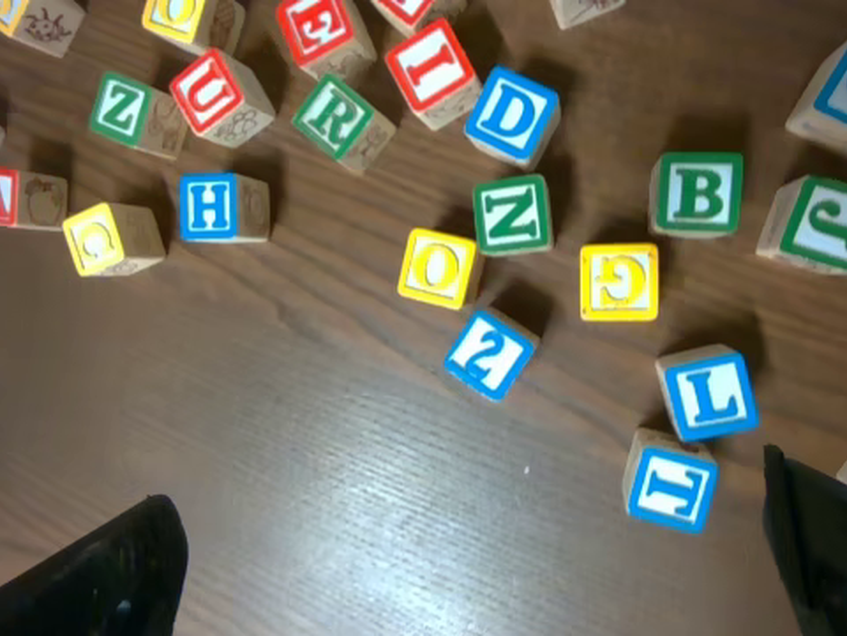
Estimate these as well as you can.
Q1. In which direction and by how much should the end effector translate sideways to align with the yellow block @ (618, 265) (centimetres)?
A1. 6.5 to the right

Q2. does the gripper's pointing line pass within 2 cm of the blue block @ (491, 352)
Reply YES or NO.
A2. NO.

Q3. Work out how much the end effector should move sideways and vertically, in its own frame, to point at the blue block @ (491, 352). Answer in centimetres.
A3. 1.5 to the right / 4.3 down

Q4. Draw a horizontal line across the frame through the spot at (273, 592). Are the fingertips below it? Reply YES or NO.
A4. NO.

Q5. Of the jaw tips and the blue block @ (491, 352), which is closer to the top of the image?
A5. The blue block @ (491, 352).

